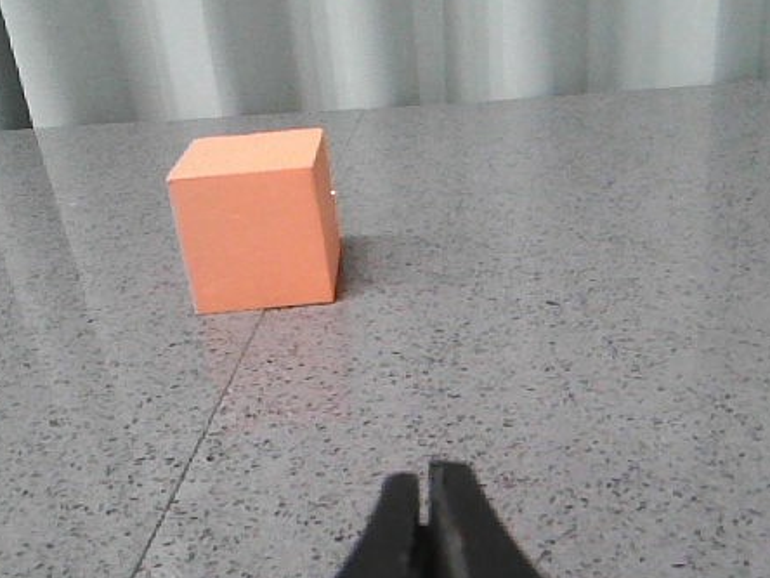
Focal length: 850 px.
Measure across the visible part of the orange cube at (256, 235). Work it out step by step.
Physical size ≈ 8.2 cm
Edge pixels: (247, 134), (264, 310)
Size in pixels = sqrt((264 - 247)^2 + (310 - 134)^2) = 177 px
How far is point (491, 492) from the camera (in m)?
0.25
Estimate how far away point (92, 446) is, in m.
0.29
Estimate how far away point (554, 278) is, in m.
0.38
